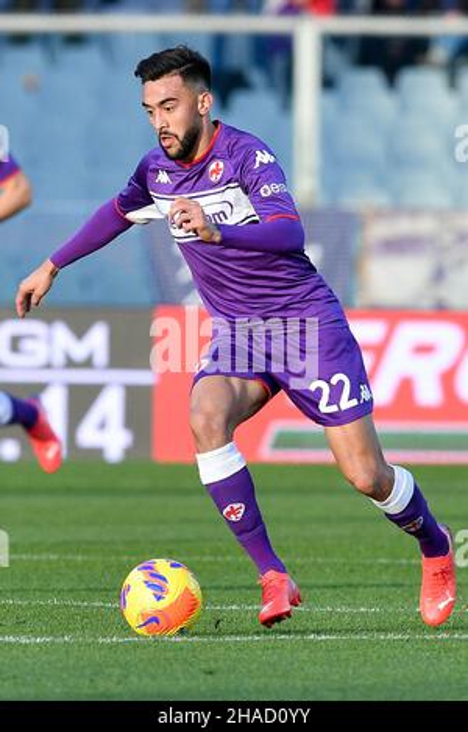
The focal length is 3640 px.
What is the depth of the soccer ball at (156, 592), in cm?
1420.3
